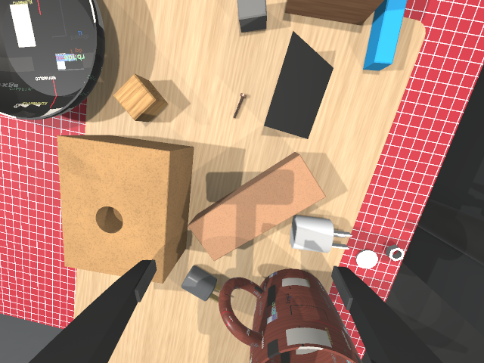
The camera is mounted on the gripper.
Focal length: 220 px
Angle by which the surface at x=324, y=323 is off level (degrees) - 89 degrees
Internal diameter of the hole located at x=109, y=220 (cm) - 2.3 cm
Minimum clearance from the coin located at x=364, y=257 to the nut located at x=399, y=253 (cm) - 0.9 cm
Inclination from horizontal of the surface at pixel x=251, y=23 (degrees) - 90 degrees
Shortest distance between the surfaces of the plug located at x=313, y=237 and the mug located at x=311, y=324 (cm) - 3.0 cm
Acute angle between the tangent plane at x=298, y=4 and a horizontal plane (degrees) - 90 degrees
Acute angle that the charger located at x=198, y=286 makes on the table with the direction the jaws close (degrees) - 30 degrees
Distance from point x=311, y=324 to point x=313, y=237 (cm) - 6.6 cm
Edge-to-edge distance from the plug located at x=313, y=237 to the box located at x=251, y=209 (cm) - 0.9 cm
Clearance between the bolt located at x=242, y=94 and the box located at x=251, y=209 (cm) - 5.6 cm
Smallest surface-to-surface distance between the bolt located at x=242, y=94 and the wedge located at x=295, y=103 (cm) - 2.3 cm
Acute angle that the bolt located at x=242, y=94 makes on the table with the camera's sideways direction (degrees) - 67 degrees
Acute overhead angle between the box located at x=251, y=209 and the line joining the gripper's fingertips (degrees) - 35 degrees
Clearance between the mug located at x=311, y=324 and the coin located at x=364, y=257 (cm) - 4.2 cm
